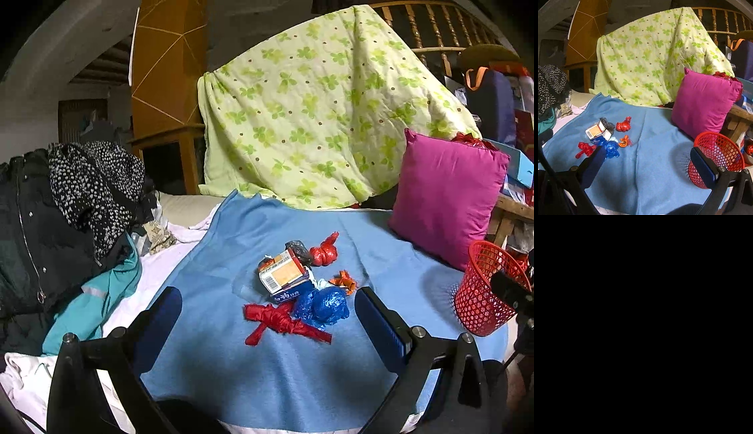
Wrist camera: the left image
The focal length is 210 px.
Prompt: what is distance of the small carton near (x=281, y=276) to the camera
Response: 39.3 cm

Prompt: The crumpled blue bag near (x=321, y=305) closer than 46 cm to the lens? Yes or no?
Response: Yes

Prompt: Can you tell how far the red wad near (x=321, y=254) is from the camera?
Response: 50.8 cm

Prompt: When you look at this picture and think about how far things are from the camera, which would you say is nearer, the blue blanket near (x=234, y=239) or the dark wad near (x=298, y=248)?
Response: The dark wad

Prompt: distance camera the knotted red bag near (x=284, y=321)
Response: 33.2 cm

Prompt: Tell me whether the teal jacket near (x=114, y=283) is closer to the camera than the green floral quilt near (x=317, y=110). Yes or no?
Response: Yes

